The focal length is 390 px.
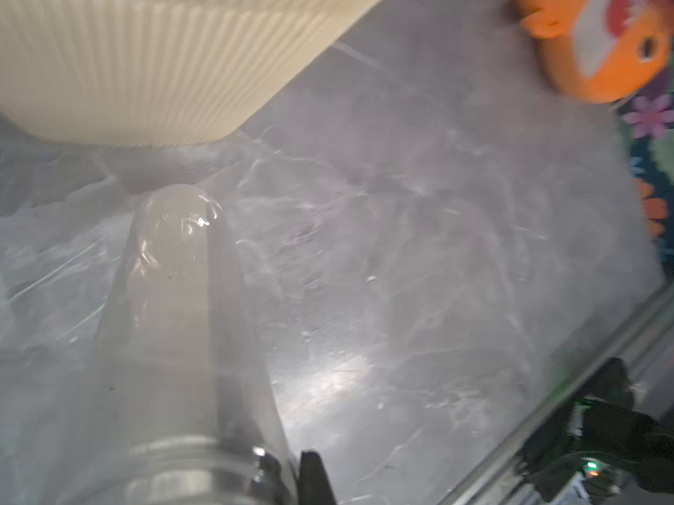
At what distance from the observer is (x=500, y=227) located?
1.574 feet

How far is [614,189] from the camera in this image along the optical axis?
23.50 inches

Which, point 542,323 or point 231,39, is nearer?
point 231,39

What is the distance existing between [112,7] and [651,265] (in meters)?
0.752

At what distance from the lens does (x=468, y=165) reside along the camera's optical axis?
46.0 centimetres

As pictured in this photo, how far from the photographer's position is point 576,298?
543 mm

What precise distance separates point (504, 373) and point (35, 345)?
464 mm

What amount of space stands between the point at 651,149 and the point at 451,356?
1.493 feet

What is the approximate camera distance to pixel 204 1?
4.54 inches

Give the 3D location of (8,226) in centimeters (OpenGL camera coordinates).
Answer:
(-22.6, 1.7, -24.4)

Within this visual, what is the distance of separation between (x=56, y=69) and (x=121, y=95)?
0.035 metres

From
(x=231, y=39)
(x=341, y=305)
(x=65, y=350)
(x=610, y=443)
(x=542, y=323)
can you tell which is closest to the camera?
(x=231, y=39)

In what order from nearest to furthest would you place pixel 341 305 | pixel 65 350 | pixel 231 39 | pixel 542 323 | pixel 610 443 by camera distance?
pixel 231 39 → pixel 65 350 → pixel 341 305 → pixel 610 443 → pixel 542 323

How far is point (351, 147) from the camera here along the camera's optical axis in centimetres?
38.5

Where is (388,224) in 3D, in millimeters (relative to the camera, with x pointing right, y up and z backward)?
(49, 26, -401)

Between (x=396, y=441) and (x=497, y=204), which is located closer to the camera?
(x=396, y=441)

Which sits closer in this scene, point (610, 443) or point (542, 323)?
point (610, 443)

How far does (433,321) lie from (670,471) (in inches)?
9.33

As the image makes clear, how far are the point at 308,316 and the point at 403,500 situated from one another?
0.202 meters

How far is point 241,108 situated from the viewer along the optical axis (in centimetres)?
23.6

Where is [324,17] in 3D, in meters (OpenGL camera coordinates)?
(-0.005, 0.078, -0.138)

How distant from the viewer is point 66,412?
0.839 feet

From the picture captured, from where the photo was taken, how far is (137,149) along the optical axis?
287 millimetres
